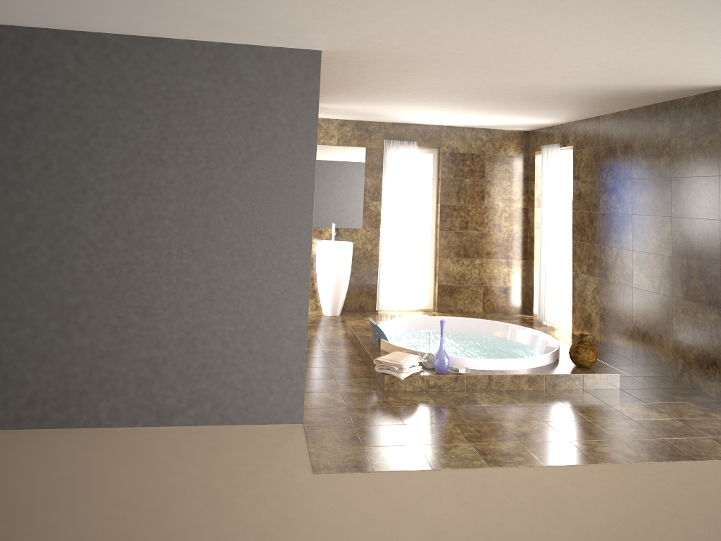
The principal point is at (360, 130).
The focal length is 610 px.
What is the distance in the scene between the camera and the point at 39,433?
12.0 feet

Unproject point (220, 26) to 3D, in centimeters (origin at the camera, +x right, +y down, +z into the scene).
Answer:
(-86, -64, 374)

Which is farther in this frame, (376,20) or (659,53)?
(659,53)

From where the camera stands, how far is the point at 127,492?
3.01 meters

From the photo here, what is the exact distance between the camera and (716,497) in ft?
10.5

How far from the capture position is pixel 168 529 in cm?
270

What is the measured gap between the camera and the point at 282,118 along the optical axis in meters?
4.16

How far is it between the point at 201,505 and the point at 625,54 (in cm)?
358

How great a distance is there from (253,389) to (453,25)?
2.64 meters

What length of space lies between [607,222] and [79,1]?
5530mm

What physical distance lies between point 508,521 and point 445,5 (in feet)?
8.29

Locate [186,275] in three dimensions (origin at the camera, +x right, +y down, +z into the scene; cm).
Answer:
(-113, 94, 396)

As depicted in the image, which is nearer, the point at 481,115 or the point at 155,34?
the point at 155,34

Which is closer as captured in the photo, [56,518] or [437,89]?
[56,518]

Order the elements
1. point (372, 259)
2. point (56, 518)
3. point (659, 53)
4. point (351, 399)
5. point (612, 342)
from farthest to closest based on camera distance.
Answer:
point (372, 259), point (612, 342), point (351, 399), point (659, 53), point (56, 518)

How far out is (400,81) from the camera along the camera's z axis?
5272 mm

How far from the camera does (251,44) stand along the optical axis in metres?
4.18

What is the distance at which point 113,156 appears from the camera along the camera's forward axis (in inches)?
156

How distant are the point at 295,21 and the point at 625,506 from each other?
3.10 metres

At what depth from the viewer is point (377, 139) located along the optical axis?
8176 millimetres

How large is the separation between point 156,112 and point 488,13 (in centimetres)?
224

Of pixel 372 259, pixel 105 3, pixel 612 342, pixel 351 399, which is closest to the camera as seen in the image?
pixel 105 3

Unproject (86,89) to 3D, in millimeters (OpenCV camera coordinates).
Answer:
(-1786, -265, 3963)
